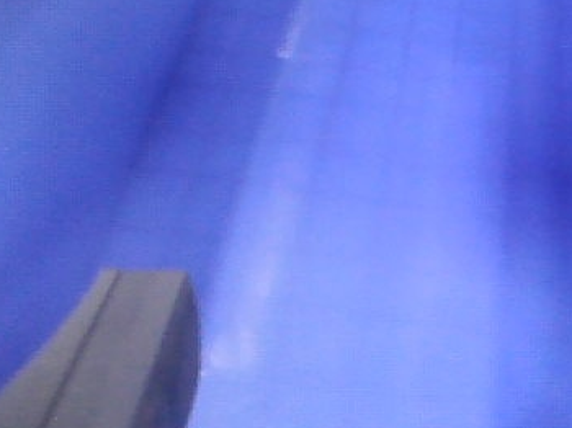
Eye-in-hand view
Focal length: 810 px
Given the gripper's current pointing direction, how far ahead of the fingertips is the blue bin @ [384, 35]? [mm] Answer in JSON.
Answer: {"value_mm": 364}
